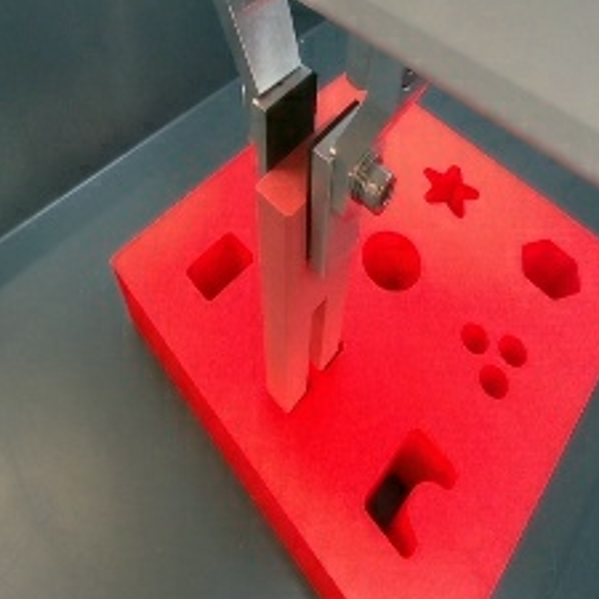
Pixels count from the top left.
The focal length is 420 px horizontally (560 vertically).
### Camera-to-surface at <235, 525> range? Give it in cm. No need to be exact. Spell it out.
twenty-two centimetres

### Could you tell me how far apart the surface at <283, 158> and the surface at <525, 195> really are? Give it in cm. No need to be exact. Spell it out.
twenty-one centimetres

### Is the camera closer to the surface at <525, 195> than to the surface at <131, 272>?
no

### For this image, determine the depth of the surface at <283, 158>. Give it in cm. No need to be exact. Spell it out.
fourteen centimetres

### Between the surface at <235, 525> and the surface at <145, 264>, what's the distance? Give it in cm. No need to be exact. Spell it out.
twelve centimetres

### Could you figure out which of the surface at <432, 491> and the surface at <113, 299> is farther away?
the surface at <113, 299>

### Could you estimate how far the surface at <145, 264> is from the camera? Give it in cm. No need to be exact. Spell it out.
twenty-four centimetres

